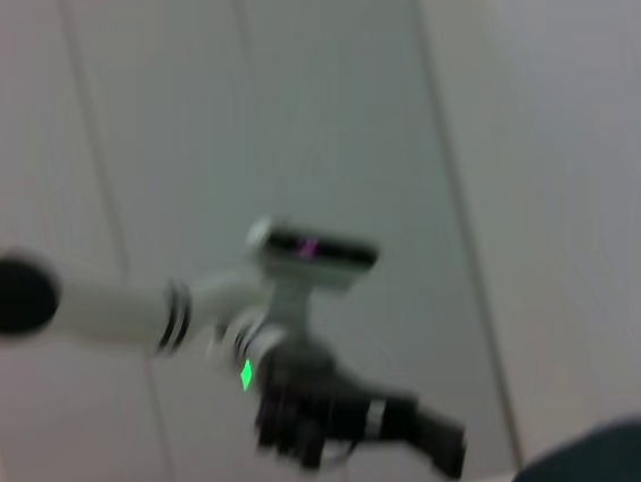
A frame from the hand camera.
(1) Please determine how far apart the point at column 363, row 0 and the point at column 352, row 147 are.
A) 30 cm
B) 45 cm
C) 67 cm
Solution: A) 30 cm
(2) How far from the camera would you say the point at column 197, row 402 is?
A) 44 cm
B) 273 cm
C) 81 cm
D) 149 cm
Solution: D) 149 cm
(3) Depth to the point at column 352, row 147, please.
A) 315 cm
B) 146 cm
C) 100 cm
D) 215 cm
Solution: B) 146 cm
